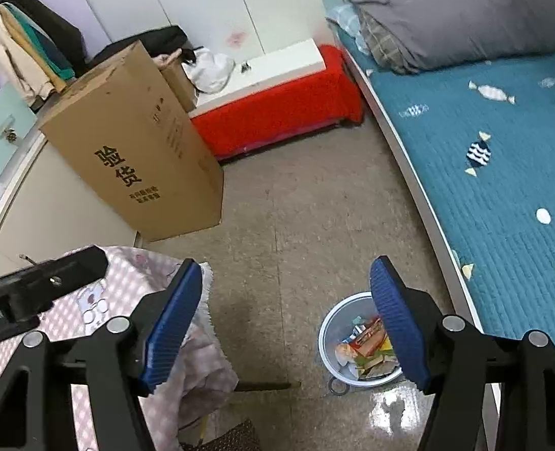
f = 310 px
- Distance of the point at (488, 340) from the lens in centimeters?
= 6.7
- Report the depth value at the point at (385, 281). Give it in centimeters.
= 10.5
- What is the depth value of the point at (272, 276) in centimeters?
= 122.1
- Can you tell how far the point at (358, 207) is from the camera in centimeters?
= 125.3
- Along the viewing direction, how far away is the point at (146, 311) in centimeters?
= 8.6
